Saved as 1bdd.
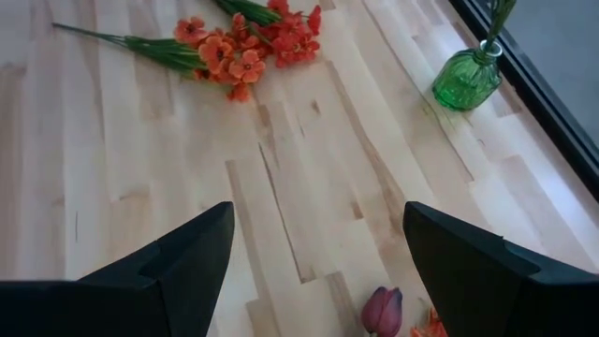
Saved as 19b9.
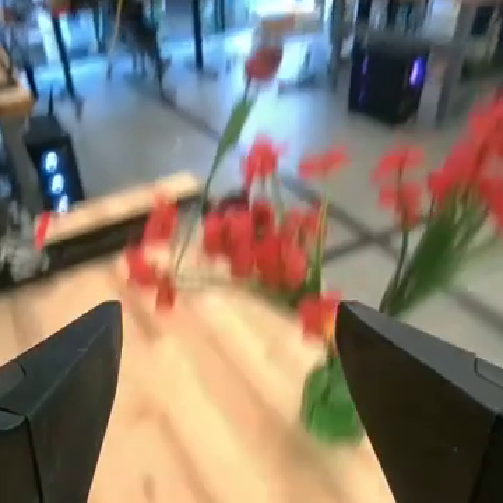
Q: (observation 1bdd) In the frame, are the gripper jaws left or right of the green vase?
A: left
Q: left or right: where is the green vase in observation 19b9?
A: right
